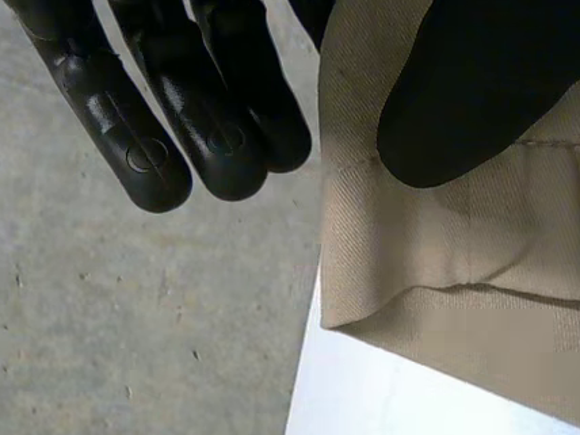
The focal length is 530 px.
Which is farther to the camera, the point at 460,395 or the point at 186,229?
the point at 186,229

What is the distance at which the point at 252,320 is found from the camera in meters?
0.507

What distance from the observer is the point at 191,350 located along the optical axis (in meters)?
0.488

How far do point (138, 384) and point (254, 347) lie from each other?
0.354 ft

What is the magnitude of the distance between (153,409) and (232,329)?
0.097 m

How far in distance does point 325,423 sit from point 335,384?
3.2 cm

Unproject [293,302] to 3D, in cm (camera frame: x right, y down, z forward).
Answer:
(0.3, 8.3, 52.1)

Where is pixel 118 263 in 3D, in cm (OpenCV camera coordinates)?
(-15.1, 4.0, 47.0)

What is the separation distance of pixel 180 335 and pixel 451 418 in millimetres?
273

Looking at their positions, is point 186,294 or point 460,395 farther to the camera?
point 186,294

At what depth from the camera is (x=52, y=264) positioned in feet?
1.484

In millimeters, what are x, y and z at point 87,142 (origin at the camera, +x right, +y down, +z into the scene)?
(-178, -66, 466)

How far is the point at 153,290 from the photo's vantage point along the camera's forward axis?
47.9 centimetres

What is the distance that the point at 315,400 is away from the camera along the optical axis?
1.507 feet

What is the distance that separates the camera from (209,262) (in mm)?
497

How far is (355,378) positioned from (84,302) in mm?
238

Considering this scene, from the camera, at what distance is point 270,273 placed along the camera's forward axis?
0.515 metres

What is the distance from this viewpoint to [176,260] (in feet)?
1.599

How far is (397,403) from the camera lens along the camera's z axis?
336mm

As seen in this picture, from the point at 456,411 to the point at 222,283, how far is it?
26.7 centimetres
